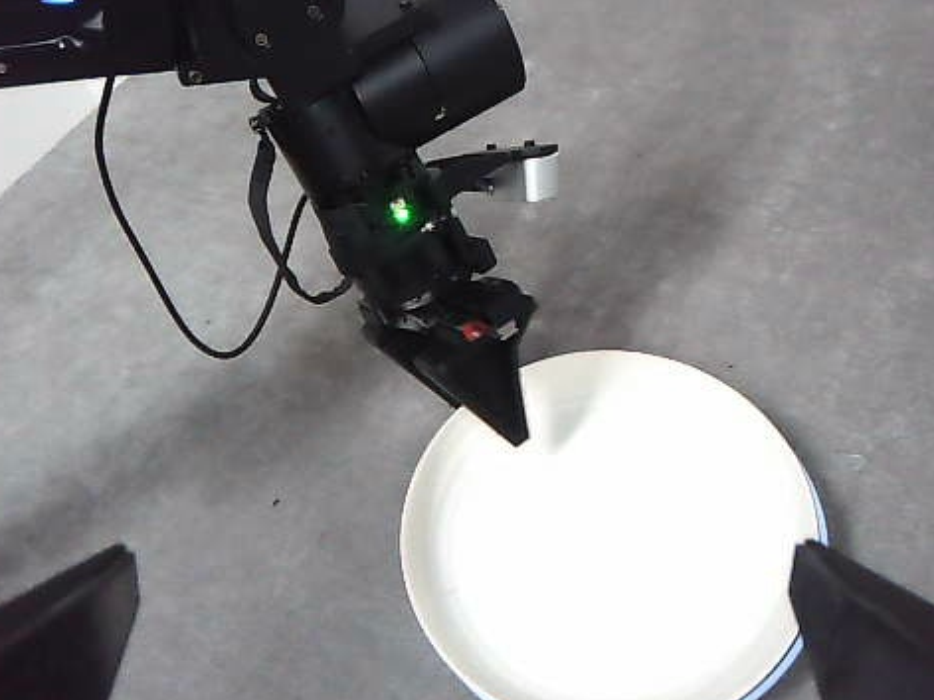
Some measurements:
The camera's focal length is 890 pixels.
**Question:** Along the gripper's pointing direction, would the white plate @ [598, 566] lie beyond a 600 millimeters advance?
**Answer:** no

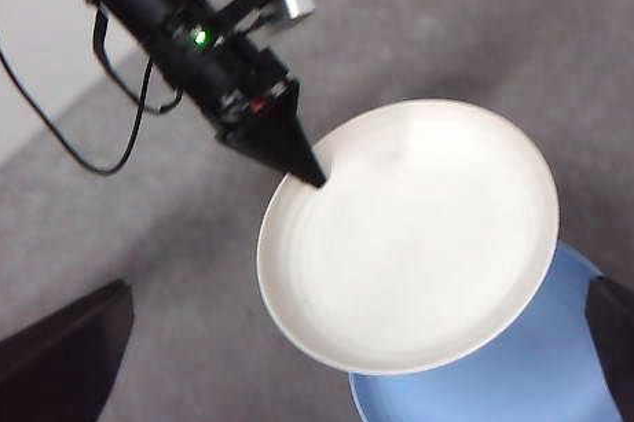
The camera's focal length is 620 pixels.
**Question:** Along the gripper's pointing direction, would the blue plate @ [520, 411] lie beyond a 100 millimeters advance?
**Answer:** yes

